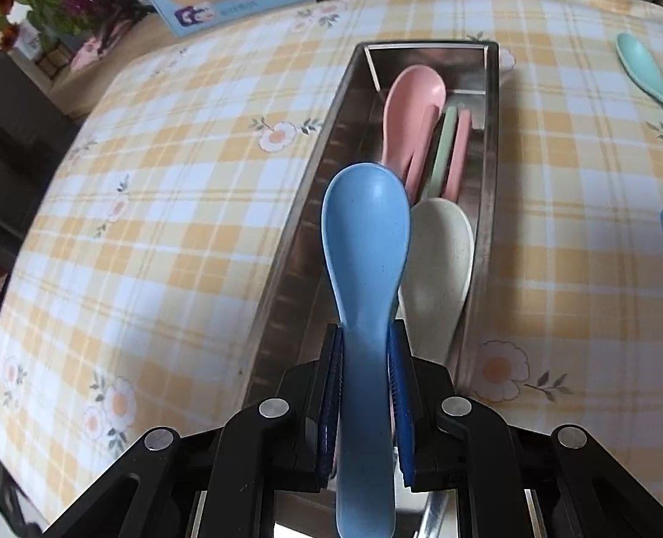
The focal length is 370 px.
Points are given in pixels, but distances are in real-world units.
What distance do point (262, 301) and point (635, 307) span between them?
0.186 meters

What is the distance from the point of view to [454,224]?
16.4 centimetres

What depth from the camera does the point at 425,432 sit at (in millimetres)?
74

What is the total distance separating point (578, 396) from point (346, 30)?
348 mm

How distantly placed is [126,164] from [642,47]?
483 millimetres

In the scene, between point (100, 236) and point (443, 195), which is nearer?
point (443, 195)

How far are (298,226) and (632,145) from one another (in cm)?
21.6

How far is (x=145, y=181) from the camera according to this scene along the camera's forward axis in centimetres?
30.4

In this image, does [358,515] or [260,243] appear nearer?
[358,515]

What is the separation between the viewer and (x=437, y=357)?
0.507ft

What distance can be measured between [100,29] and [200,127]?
736mm

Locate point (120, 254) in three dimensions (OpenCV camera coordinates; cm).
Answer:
(-17.6, -1.0, 27.6)

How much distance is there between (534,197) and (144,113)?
399mm

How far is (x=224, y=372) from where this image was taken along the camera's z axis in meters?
0.205

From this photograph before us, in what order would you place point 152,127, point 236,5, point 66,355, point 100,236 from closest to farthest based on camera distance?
point 66,355 → point 100,236 → point 152,127 → point 236,5

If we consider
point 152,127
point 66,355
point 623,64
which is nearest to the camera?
point 623,64

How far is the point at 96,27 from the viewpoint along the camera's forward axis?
2.125ft

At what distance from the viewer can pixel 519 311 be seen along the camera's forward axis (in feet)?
0.545

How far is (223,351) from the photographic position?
210mm

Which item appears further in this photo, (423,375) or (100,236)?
(100,236)

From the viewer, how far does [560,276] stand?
165 millimetres

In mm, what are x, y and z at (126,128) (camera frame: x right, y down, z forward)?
(-241, -157, 365)

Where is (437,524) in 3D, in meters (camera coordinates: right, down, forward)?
(0.036, 0.094, 0.109)
